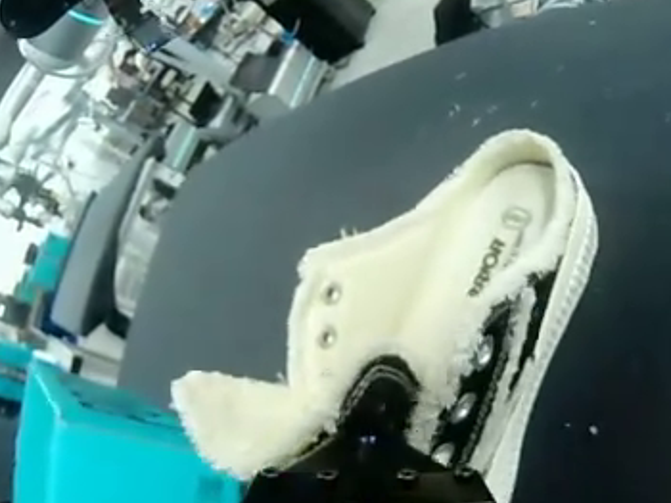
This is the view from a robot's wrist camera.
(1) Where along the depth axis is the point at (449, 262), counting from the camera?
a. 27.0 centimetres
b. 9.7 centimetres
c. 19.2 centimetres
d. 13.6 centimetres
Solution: c
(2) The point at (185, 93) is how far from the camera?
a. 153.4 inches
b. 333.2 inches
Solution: a
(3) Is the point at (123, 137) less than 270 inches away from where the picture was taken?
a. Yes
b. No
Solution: a
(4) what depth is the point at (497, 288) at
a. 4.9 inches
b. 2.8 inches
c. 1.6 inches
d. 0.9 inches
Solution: a
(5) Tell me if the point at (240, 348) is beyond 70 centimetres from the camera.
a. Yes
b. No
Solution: b
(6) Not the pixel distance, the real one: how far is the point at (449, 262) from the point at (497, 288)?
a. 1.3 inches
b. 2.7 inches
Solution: b
